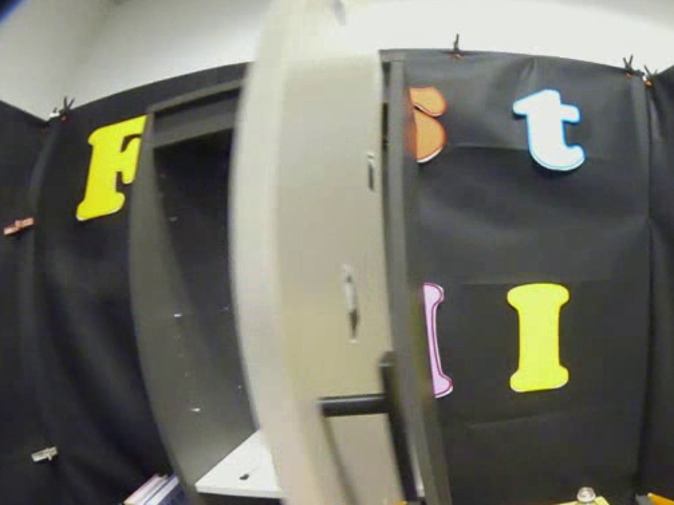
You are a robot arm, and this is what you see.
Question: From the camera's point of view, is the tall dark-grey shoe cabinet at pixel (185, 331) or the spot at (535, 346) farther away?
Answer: It would be the spot at (535, 346).

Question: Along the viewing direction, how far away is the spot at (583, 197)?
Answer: Maybe 95.0cm.

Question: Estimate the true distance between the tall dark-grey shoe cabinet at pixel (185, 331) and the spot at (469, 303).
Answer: About 62.8cm apart.

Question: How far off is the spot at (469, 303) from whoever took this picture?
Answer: About 95.9cm from the camera.

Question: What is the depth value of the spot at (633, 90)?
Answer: About 97.6cm.

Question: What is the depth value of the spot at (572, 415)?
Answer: Close to 88.6cm.

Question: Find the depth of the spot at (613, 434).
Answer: Its depth is about 86.0cm.

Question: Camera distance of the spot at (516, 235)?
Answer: Depth: 96.2cm.

